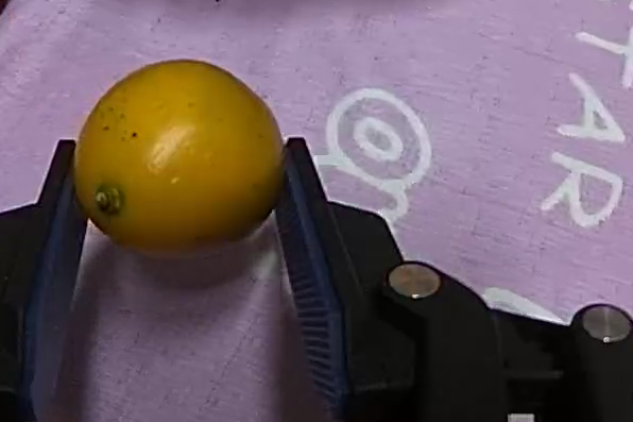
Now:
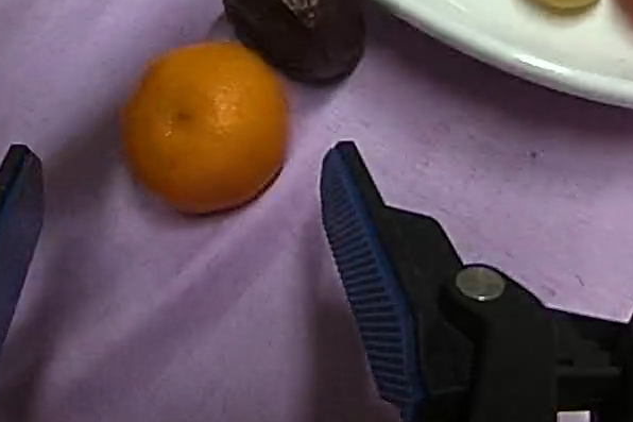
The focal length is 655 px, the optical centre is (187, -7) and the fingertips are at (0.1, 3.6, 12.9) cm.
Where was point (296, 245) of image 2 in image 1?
[16, 89]
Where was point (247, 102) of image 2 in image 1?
out of view
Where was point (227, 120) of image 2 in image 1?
out of view
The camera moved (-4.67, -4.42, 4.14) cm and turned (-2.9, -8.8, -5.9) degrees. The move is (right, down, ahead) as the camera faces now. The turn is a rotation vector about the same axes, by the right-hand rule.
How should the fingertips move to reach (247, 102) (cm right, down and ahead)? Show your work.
Same point in image 1: out of view, so can't triangulate
Depth by eye ≈ 13.6 cm
Right of the camera = (x - centre x) × depth / focal length = (247 - 187) × 13.6 / 655 = 1.2 cm
Down from the camera = (y - centre y) × depth / focal length = (102 - (-7)) × 13.6 / 655 = 2.3 cm
Offset = (right, down, depth) - fingertips = (1.2, 2.3, 13.6) - (0.1, 3.6, 12.9) = (1.1, -1.3, 0.7) cm
Between the fingers? maybe
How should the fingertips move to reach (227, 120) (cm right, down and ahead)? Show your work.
Same point in image 1: out of view, so can't triangulate
Depth by eye ≈ 13.4 cm
Right of the camera = (x - centre x) × depth / focal length = (227 - 187) × 13.4 / 655 = 0.8 cm
Down from the camera = (y - centre y) × depth / focal length = (120 - (-7)) × 13.4 / 655 = 2.6 cm
Offset = (right, down, depth) - fingertips = (0.8, 2.6, 13.4) - (0.1, 3.6, 12.9) = (0.7, -1.0, 0.5) cm
Between the fingers? maybe
